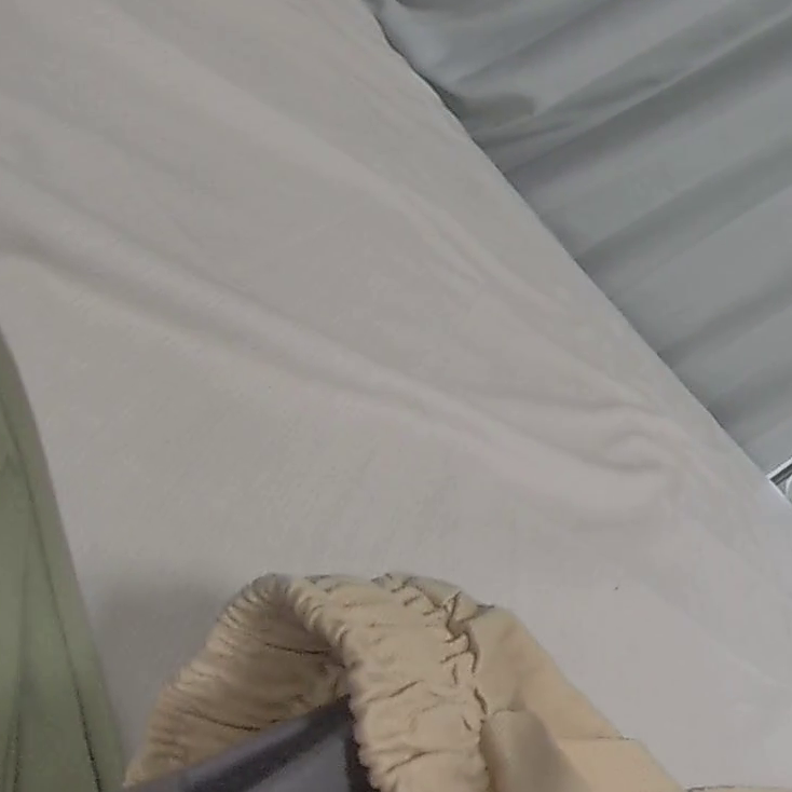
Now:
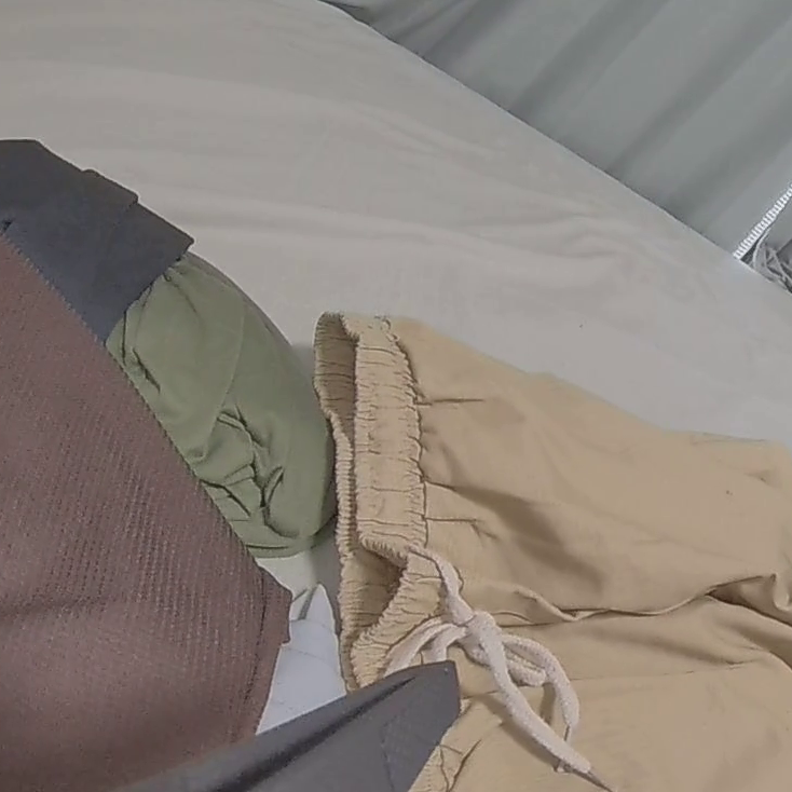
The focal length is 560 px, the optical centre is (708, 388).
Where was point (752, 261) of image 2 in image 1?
[785, 487]
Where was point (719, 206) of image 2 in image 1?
[768, 421]
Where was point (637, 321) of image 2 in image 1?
[679, 575]
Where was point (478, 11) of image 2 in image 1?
[577, 144]
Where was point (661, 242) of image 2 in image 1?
[706, 454]
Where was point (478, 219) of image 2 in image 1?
[511, 389]
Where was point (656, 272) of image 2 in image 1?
[701, 497]
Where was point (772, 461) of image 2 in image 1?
out of view
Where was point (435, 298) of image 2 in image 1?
[410, 516]
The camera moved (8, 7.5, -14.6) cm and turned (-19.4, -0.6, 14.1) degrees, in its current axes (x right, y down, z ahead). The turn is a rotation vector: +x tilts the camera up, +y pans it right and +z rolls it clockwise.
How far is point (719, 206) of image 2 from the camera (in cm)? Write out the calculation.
Same point in image 1: (768, 421)
Lens distortion: small
Without the rotation = (768, 421) rotated by (19.4, 0.6, -14.1) degrees = (759, 212)
Parallax in x = 759 - 719 = 40 px
Pixels from centre = 759 - 708 = 51 px
Depth = (focal length * move right - pixels from centre * move ahead) / parallax = (560 * 8 - 51 * (-14.6)) / 40 = (4480 - (-744.6)) / 40 = 5224.6 / 40 = 130.6 cm
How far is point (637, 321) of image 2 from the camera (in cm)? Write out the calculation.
Same point in image 1: (679, 575)
Lens distortion: small
Without the rotation = (679, 575) rotated by (19.4, 0.6, -14.1) degrees = (708, 381)
Parallax in x = 708 - 637 = 71 px
Pixels from centre = 708 - 708 = 0 px
Depth = (focal length * move right - pixels from centre * move ahead) / parallax = (560 * 8 - 0 * (-14.6)) / 71 = (4480 - 0) / 71 = 4480 / 71 = 63.1 cm
